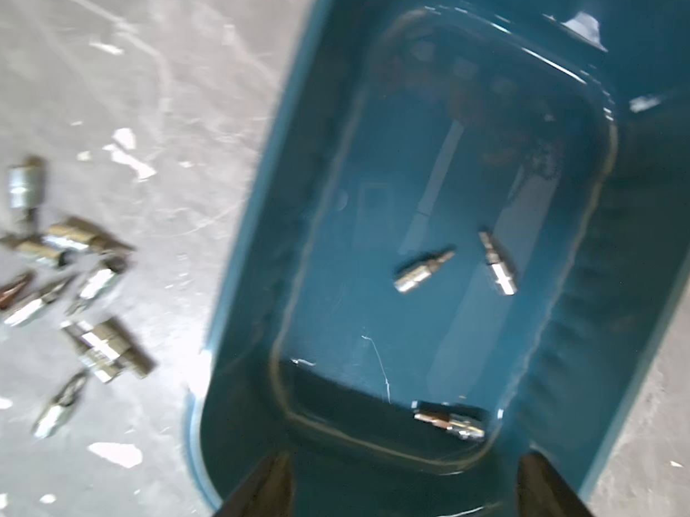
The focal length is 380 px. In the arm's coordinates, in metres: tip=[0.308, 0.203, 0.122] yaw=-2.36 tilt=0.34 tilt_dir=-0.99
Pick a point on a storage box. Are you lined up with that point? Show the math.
Storage box: pixel (661, 199)
Going straight down, the gripper lands at: (386, 326)
Offset right in the image ≈ 0.120 m
Offset up in the image ≈ 0.066 m
Image right, in the arm's axes = (cos(yaw), sin(yaw)) = (cos(-2.36), sin(-2.36)) = (-0.710, -0.704)
Image up, in the arm's axes = (-sin(yaw), cos(yaw)) = (0.704, -0.710)
Move = offset right × image right + offset up × image up = 0.120 × (-0.710, -0.704) + 0.066 × (0.704, -0.710) = (-0.039, -0.131) m
Target = tip + move = (0.308, 0.203) + (-0.039, -0.131) = (0.269, 0.072) m
Distance to move = √((-0.039)² + (-0.131)²) = 0.137 m
Lined up (within 0.02 m)? 0.137 ≥ 0.02, so no
